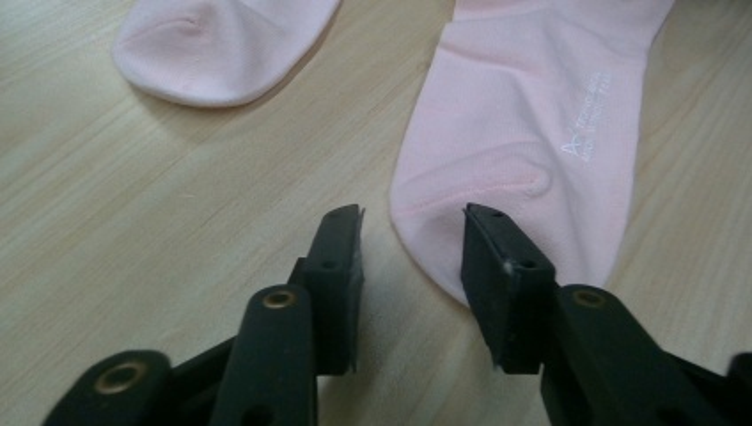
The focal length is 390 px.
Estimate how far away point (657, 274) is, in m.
0.12
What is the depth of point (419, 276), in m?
0.11
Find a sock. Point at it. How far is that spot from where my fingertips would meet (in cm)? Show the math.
Where the fingertips would meet: pixel (409, 238), depth ≈ 11.4 cm
Sock: pixel (204, 52), depth ≈ 14.3 cm
Forward = object depth - fingertip depth = 14.3 - 11.4 = 2.9 cm
Right of the fingertips ≈ -7.4 cm
Down from the fingertips ≈ -6.8 cm
Total distance = √(forward² + right² + down²) = √(2.9² + (-7.4)² + (-6.8)²) = 10.5 cm
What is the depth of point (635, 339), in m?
0.06
